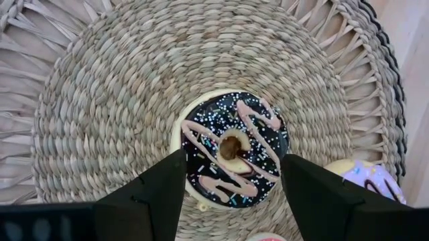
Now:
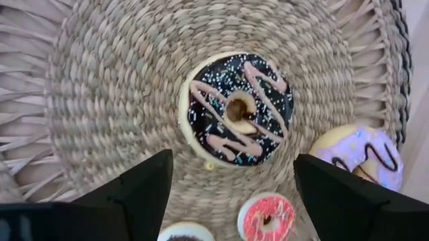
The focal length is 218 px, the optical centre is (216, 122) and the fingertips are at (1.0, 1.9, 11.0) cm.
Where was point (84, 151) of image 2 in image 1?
[70, 192]
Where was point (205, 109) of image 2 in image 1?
[197, 149]
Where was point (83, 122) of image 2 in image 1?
[71, 162]
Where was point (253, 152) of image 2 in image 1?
[248, 193]
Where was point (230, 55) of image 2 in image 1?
[222, 93]
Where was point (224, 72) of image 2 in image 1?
[217, 111]
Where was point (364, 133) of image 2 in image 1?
[363, 169]
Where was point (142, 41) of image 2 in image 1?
[135, 79]
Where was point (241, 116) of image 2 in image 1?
[235, 153]
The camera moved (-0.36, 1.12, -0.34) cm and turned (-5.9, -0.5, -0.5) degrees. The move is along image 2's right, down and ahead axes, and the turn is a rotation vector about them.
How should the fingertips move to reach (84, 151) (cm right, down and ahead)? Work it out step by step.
Match in image 1: (70, 192)
Lens distortion: small, but the parallax is too slight for a reliable depth
Depth ≈ 15.9 cm
Right of the camera ≈ -9.8 cm
Down from the camera ≈ 2.2 cm
From the fingertips = (right, down, depth) - fingertips = (-9.8, 2.2, 15.9) - (1.0, 1.9, 11.0) = (-10.8, 0.3, 4.9) cm
Between the fingers? no
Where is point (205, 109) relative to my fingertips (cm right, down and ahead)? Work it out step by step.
Match in image 1: (197, 149)
Lens distortion: small
Without the rotation = (197, 149) rotated by (5.9, 0.5, 0.5) degrees = (199, 126)
Shift in y = 126 - 109 = 17 px
Pixels from centre = 126 - 122 = 4 px
Depth = (focal length * move down - pixels from centre * move ahead) / shift = (218 * 1.12 - 4 * (-0.34)) / 17 = (244.16 - (-1.36)) / 17 = 245.52 / 17 = 14.4 cm
Right of the camera = (x - centre x) * depth / focal length = (205 - 216) * 14.4 / 218 = -0.7 cm
Down from the camera = (y - centre y) * depth / focal length = (109 - 122) * 14.4 / 218 = -0.9 cm
From the fingertips = (right, down, depth) - fingertips = (-0.7, -0.9, 14.4) - (1.0, 1.9, 11.0) = (-1.7, -2.8, 3.4) cm
Between the fingers? no
